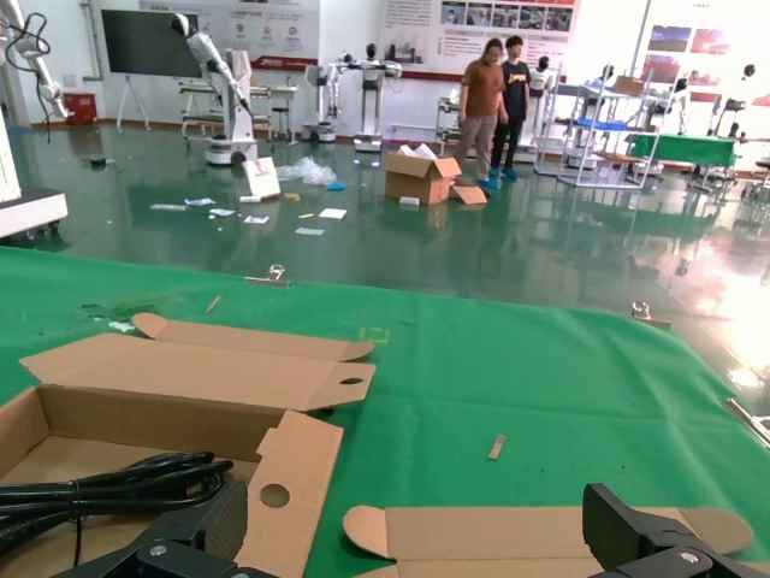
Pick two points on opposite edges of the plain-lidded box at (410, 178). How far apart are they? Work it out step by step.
Actual size ≈ 58.9 cm
Opposite edges: (387, 176), (450, 182)
Size in pixels = sqrt((450 - 387)^2 + (182 - 176)^2) = 63 px
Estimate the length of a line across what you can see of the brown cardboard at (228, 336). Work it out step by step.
Actual size ≈ 29.7 cm
Opposite edges: (134, 324), (367, 354)
Size in pixels = sqrt((367 - 134)^2 + (354 - 324)^2) = 235 px
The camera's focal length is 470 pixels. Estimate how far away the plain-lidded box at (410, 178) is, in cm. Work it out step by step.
Depth = focal length * actual size / size in pixels = 470 * 58.9 / 63 = 439.4 cm
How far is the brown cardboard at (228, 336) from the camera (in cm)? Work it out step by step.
Depth = focal length * actual size / size in pixels = 470 * 29.7 / 235 = 59.4 cm
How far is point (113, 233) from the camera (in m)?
3.21
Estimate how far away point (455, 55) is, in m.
5.80
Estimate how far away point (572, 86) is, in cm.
510.1
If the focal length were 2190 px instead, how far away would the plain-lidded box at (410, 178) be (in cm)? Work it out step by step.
Depth = focal length * actual size / size in pixels = 2190 * 58.9 / 63 = 2047.5 cm
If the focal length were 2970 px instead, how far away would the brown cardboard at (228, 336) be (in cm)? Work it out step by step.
Depth = focal length * actual size / size in pixels = 2970 * 29.7 / 235 = 375.4 cm
